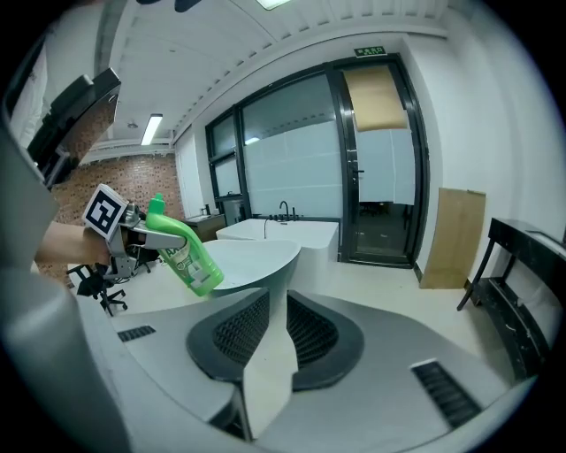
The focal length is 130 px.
What distance is the bottle at (187,255) from the camera at?
A. 37 cm B. 24 cm
Answer: B. 24 cm
Report the point-to-point distance between the bottle at (187,255) and the spot at pixel (248,226).
A. 170 cm B. 249 cm
Answer: A. 170 cm
Estimate how far from the lens the spot at pixel (355,194) is.
A. 139 cm B. 283 cm
Answer: A. 139 cm
Where along the depth axis is the spot at pixel (401,260), counting from the camera?
A. 127 cm B. 74 cm
Answer: A. 127 cm
Which one is closer up, the spot at pixel (226,238) or the spot at pixel (250,173)?
A. the spot at pixel (250,173) B. the spot at pixel (226,238)
Answer: B. the spot at pixel (226,238)
what depth is the spot at pixel (330,240) at
A. 52 cm B. 225 cm C. 109 cm D. 466 cm
Answer: C. 109 cm
Please tell me the depth of the spot at pixel (248,226) as seen from the camera.
A. 91 cm B. 192 cm
Answer: B. 192 cm
Depth of the spot at pixel (234,154) from the viewer?
A. 113 cm B. 210 cm
Answer: B. 210 cm
